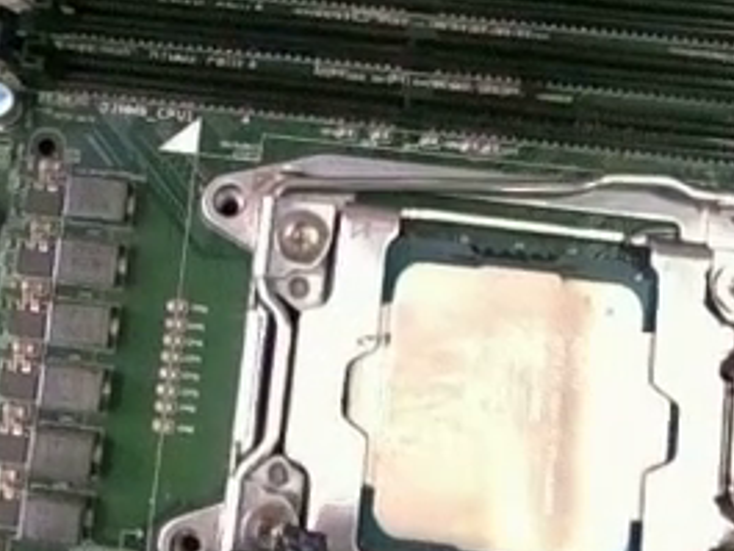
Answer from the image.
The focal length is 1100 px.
Q: what depth is the socket at 513,402 at
Tell me briefly.
A: Maybe 178 millimeters.
Q: what depth is the spot at 45,328 at
Tell me briefly.
A: Maybe 179 millimeters.
Q: what depth is the spot at 267,106 at
Tell me briefly.
A: Maybe 184 millimeters.
